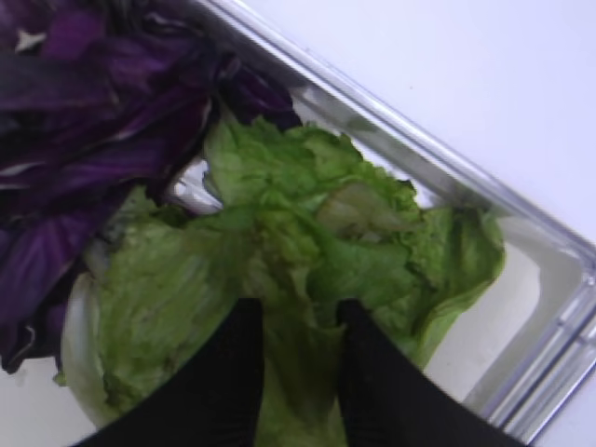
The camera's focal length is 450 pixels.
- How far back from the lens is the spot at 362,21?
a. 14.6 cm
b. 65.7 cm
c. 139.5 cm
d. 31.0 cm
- a. 14.6 cm
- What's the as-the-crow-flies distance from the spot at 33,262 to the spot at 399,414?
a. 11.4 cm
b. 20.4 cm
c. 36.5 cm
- a. 11.4 cm
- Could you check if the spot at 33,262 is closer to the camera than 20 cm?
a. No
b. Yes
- b. Yes
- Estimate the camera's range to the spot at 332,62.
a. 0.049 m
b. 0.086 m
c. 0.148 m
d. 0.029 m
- c. 0.148 m
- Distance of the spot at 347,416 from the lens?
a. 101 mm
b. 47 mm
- a. 101 mm
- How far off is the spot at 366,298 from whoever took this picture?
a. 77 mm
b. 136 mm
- b. 136 mm
